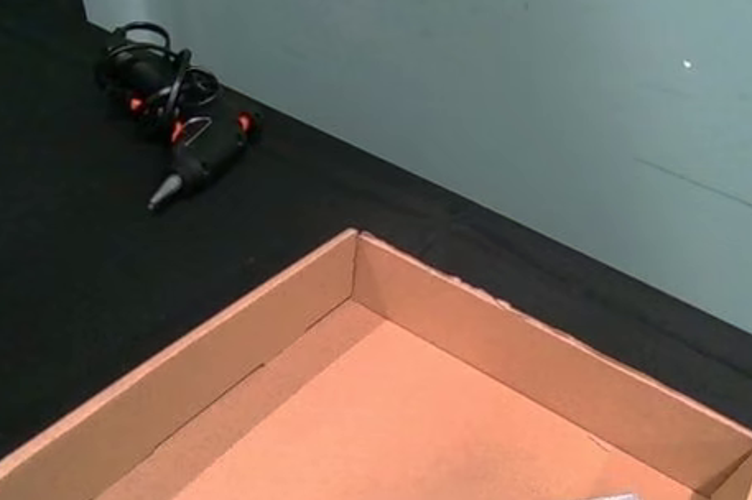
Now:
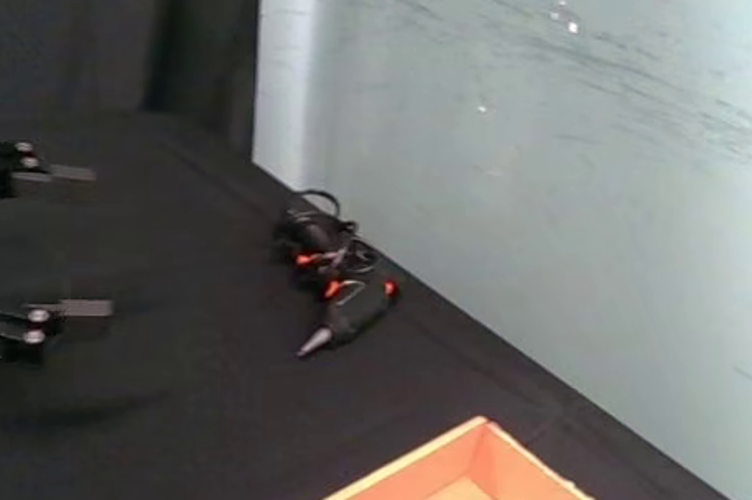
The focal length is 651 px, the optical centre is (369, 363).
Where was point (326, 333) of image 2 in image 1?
[176, 179]
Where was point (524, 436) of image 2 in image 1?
[408, 246]
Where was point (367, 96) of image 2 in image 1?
out of view
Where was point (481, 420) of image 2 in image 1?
[351, 231]
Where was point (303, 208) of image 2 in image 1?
[123, 43]
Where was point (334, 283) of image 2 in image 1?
[178, 125]
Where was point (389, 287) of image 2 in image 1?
[244, 121]
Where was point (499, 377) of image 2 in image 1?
[379, 196]
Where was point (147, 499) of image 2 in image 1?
out of view
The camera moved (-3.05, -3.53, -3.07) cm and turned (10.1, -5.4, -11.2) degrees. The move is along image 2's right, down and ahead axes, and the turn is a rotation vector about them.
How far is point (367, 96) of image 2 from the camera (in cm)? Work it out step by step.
In image 1: out of view, so can't triangulate
Estimated depth ≈ 91.1 cm
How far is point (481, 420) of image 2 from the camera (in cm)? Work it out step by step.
In image 1: (351, 231)
Lens distortion: small
Corrected for the turn = (351, 231) rotated by (-10.1, 5.4, 11.2) degrees = (426, 352)
Disparity in y = 352 - 420 = -68 px
Pixels from centre = 352 - 363 = -11 px
Depth = (focal length · move down - pixels from centre · move ahead) / disparity = (651 · (-3.53) - (-11) · (-3.07)) / (-68) = (-2298.03 - 33.77) / (-68) = -2331.8 / (-68) = 34.3 cm
